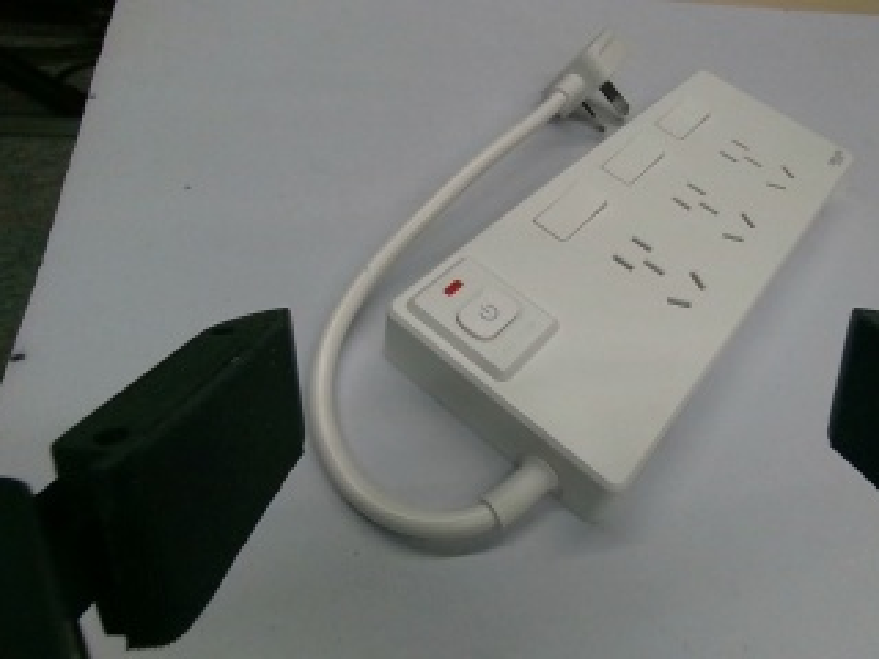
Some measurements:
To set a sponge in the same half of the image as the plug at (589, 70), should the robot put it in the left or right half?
Right.

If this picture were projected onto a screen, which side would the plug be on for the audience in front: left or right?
Right.

